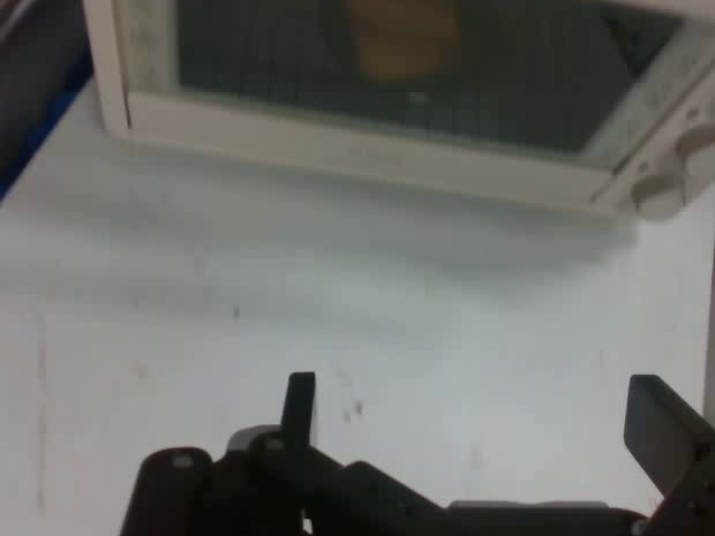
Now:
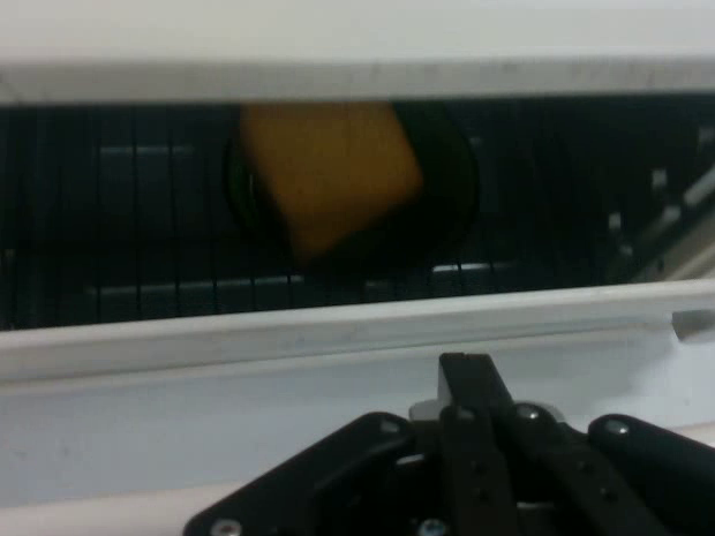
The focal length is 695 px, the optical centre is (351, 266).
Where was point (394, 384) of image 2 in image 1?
[409, 207]
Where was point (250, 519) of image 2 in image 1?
on the gripper
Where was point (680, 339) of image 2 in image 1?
[636, 206]
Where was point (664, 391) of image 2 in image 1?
[621, 262]
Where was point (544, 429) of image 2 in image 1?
on the gripper
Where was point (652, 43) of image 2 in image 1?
out of view
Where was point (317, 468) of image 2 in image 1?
on the gripper
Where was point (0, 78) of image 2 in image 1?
out of view
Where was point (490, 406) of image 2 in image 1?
on the gripper
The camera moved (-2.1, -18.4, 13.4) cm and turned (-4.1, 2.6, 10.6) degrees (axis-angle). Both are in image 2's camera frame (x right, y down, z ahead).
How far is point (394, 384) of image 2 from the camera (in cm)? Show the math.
In image 1: (409, 207)
Lens distortion: small
With the camera's turn undone = (409, 207) rotated by (4.1, -2.6, -10.6) degrees = (361, 150)
Shift in y = 150 - 384 = -234 px
Pixels from centre = 150 - 266 = -116 px
Depth = (focal length · move down - pixels from centre · move ahead) / shift = (695 · (-18.4) - (-116) · 13.4) / (-234) = (-12788 - (-1554.4)) / (-234) = -11233.6 / (-234) = 48.0 cm
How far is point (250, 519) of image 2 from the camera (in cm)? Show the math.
In image 1: it moves with the camera, so can't triangulate
Estimated depth ≈ 10.6 cm
